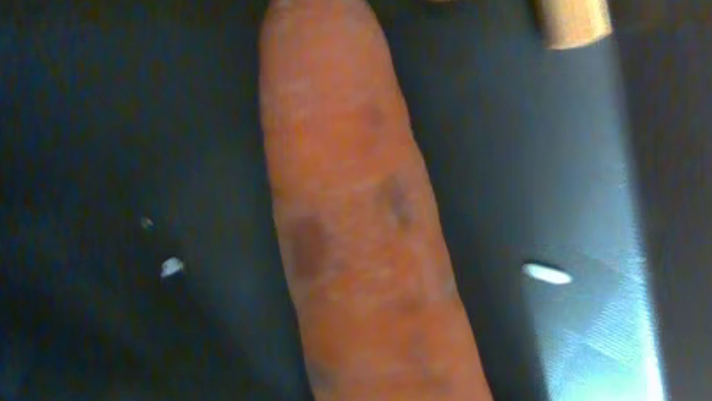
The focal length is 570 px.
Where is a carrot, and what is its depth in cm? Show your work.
Pixel: (399, 387)
Endpoints: (296, 306), (450, 268)
Size in pixels = √((450 - 296)² + (306 - 268)²) = 159 px
Real size ≈ 2.1 cm
Depth = focal length · real size / size in pixels = 570 · 2.1 / 159 = 7.5 cm
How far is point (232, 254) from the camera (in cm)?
8.5
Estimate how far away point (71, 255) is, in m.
0.083
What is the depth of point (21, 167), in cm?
7.9
